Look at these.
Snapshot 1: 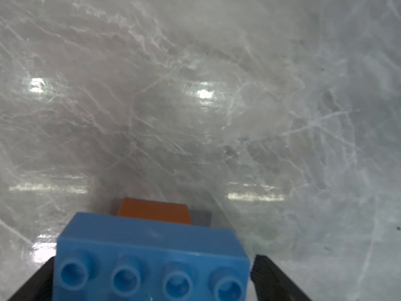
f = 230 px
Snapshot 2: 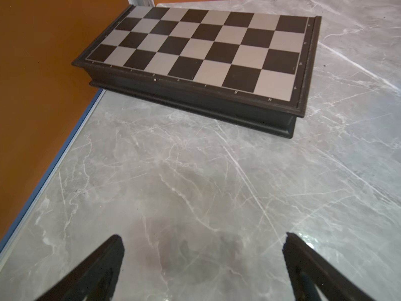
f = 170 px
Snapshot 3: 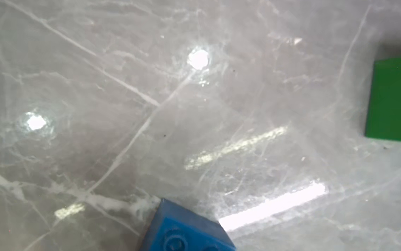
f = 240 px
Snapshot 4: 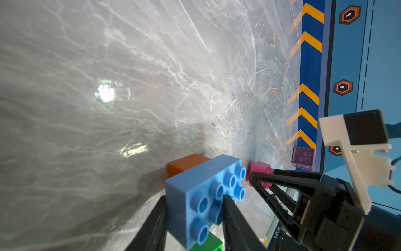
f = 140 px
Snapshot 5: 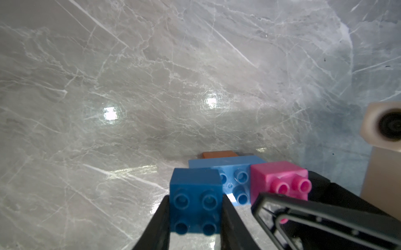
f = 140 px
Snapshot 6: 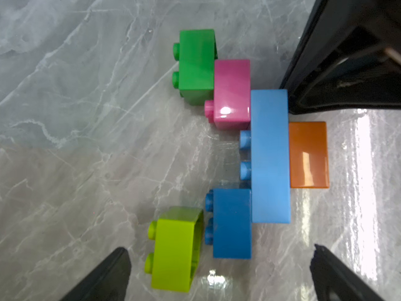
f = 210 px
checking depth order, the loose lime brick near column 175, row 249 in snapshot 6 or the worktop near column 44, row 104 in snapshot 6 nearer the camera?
Pretty sure it's the loose lime brick.
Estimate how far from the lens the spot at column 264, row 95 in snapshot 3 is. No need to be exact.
Roughly 0.11 metres from the viewpoint.
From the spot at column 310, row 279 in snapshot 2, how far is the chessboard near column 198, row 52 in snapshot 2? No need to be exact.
approx 0.23 metres
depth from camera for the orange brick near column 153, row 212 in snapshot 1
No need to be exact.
0.10 metres from the camera.
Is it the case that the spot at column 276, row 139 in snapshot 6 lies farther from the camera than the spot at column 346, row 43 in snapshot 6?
Yes
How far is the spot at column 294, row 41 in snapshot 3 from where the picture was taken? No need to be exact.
The spot at column 294, row 41 in snapshot 3 sits about 0.12 metres away.
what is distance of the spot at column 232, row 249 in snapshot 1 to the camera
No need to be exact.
0.09 metres, roughly.
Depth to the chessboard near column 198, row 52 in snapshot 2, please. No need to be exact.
0.22 metres, roughly.
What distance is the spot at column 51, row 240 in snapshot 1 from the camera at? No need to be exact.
About 0.11 metres.
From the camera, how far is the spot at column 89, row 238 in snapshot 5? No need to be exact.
About 0.14 metres.
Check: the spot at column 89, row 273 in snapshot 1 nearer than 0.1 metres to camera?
Yes
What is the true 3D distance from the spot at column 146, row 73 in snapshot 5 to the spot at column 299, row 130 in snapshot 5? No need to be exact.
I get 0.17 metres.
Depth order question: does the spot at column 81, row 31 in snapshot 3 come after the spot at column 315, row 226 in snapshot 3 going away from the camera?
No
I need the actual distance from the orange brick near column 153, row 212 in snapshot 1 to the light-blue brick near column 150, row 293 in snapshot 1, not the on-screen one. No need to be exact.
0.03 metres
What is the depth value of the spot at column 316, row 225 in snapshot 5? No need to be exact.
I'd say 0.08 metres.
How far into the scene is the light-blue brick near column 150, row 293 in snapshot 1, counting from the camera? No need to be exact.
0.08 metres from the camera.
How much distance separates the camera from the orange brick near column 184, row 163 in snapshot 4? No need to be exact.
It's roughly 0.11 metres from the lens.
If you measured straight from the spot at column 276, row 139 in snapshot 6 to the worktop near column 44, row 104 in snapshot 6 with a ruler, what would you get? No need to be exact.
approx 0.16 metres
